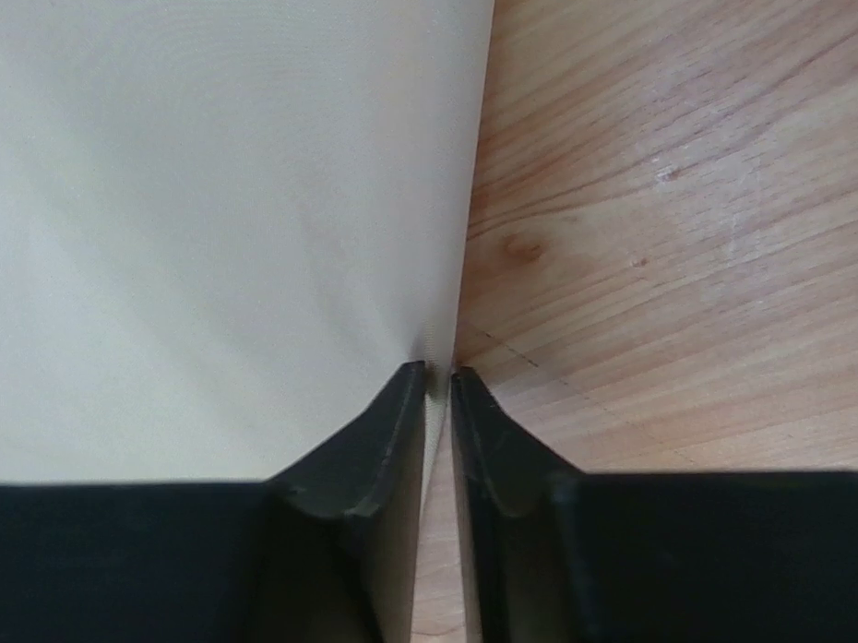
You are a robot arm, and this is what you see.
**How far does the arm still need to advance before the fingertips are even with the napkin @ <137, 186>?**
1.2 in.

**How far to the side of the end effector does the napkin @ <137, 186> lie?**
Around 2.8 in to the left.

